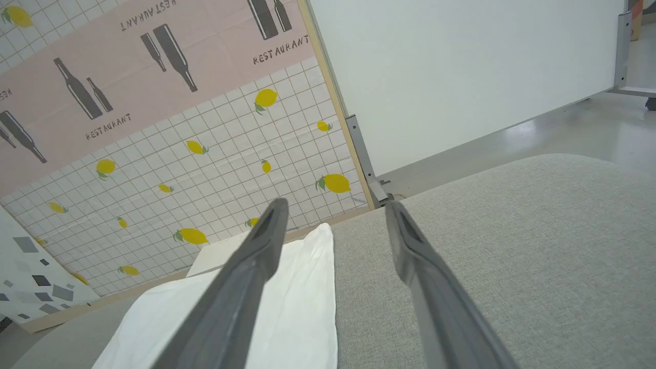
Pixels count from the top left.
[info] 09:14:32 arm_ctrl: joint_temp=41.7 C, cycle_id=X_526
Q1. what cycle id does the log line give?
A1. X_526

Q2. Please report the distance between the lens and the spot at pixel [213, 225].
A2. 94.7 cm

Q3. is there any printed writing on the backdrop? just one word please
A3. yes

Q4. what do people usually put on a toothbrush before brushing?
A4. toothpaste

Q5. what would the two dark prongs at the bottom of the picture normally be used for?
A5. they look like gripper fingers, which are used for grasping and holding things.

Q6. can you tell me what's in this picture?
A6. a gripper's two fingers reach over a grey textured surface with a white cloth on it, in front of a patterned backdrop with lemons and bottles and a plain white panel.

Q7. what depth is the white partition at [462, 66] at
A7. 92.4 cm

